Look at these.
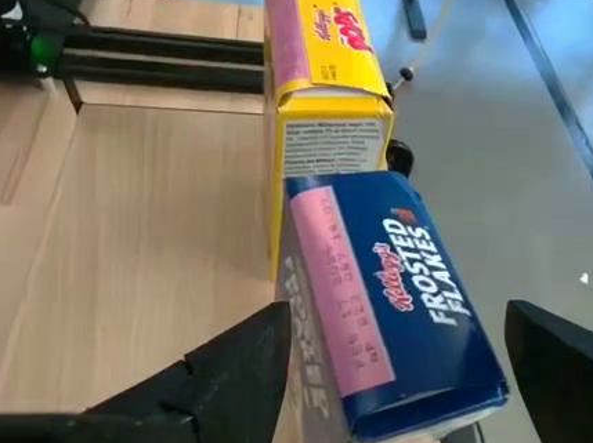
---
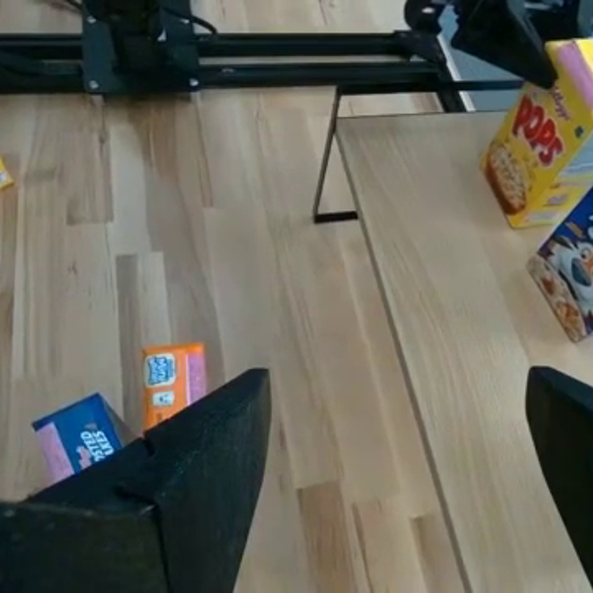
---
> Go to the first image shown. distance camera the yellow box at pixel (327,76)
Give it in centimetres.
Depth: 14.5 centimeters.
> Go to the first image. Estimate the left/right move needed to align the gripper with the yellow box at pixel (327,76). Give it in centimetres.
About 2.2 centimeters left, I think.
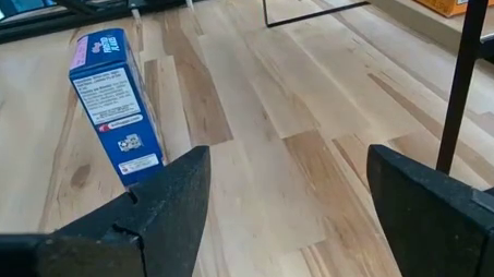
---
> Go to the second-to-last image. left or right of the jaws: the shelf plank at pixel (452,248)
It's right for the shelf plank at pixel (452,248).
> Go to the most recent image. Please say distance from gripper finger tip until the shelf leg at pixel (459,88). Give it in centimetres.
Around 13.4 centimeters, I'd say.
